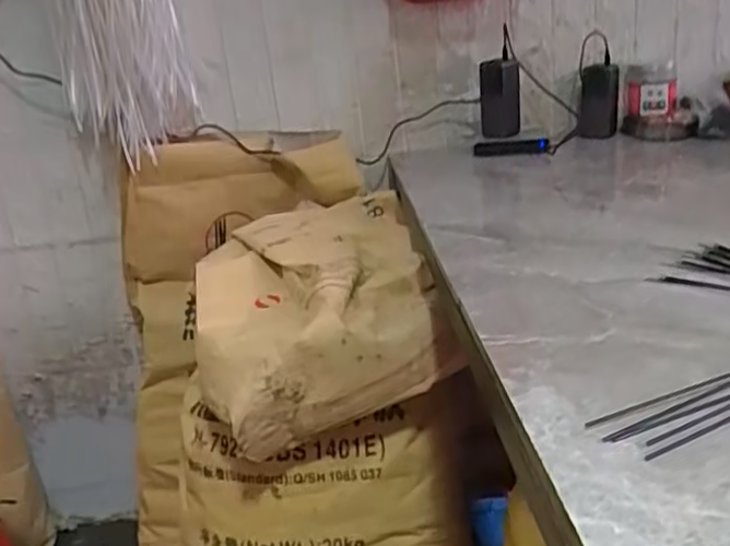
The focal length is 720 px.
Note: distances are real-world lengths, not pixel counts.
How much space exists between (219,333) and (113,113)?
2.220ft

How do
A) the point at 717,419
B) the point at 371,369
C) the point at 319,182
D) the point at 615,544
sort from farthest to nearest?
the point at 319,182
the point at 371,369
the point at 717,419
the point at 615,544

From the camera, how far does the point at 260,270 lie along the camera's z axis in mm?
1064

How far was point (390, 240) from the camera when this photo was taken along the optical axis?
45.45 inches

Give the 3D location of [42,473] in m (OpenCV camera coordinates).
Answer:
(-0.785, 0.488, 1.757)

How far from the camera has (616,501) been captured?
434 millimetres

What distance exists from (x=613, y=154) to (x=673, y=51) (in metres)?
0.21

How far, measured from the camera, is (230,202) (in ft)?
4.94

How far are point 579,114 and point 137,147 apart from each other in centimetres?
86.5

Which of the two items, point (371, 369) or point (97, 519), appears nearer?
point (371, 369)

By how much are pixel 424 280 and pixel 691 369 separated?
49.8 centimetres

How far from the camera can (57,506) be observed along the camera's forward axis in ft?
5.95

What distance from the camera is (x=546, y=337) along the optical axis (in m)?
0.64

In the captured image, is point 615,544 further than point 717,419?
No

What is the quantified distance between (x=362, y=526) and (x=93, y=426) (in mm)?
930

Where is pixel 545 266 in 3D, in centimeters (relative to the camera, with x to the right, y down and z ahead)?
(19.8, -0.7, 78.9)

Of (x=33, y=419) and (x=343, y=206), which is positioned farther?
(x=33, y=419)

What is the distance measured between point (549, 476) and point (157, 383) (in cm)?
113.8

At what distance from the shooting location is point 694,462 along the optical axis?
1.508 feet

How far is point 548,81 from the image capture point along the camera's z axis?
4.385 ft

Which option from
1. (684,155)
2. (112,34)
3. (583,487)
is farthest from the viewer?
(112,34)

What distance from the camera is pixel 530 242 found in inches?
33.79

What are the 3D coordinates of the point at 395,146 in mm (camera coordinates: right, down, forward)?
(58, -242, 1388)
